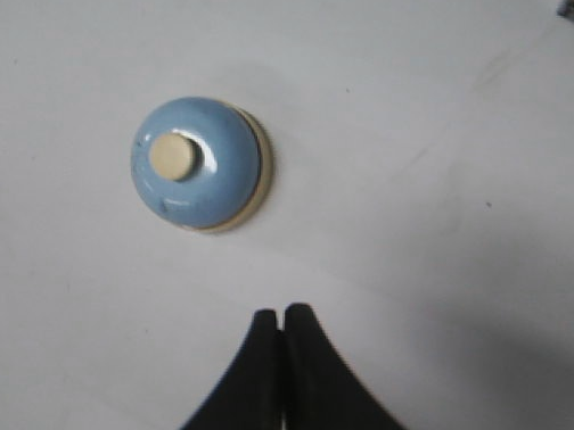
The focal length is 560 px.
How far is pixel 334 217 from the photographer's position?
9.55 inches

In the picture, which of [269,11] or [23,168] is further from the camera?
[23,168]

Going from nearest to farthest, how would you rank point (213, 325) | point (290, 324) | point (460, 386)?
point (290, 324) → point (460, 386) → point (213, 325)

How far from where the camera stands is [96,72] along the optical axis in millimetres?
265

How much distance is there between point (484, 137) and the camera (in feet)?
0.761

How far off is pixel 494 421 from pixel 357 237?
91mm

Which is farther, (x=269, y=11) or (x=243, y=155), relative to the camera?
(x=269, y=11)

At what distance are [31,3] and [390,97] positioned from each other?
0.182m

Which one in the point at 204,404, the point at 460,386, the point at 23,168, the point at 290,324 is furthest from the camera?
the point at 23,168

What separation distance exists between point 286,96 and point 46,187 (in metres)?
0.124

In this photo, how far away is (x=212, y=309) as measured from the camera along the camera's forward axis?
9.89 inches

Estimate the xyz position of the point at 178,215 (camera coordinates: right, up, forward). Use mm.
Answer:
(-44, 0, 227)

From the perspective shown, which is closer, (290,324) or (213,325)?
(290,324)

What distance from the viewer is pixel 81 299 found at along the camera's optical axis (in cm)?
26.3

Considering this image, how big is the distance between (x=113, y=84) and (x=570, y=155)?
20.3 cm

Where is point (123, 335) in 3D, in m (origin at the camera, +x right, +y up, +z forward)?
(-0.075, -0.055, 0.259)

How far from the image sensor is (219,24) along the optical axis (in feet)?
0.837

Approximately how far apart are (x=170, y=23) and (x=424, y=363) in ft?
0.622

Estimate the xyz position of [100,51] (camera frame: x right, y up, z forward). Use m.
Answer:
(-0.089, 0.078, 0.265)

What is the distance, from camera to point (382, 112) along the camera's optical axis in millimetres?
240

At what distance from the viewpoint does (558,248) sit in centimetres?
22.6

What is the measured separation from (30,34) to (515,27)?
0.737 ft

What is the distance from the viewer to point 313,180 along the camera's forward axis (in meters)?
0.245
